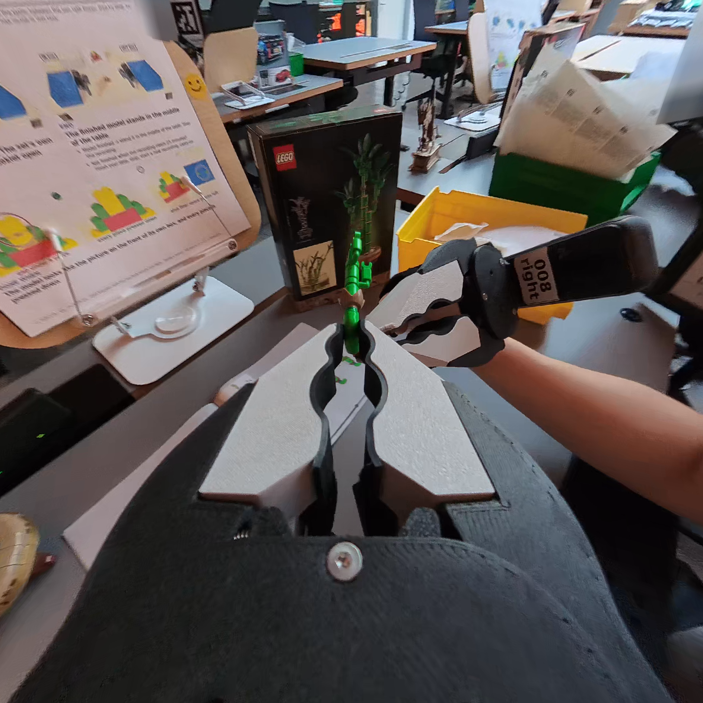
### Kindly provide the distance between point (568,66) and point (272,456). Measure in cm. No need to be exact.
roughly 78 cm

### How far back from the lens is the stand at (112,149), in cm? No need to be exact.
roughly 32 cm

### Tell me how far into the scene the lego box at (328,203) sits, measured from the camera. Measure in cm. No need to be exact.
roughly 42 cm

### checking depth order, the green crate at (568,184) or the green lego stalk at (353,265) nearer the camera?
the green lego stalk

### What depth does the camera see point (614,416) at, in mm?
roughly 284 mm

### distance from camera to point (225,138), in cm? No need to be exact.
roughly 40 cm

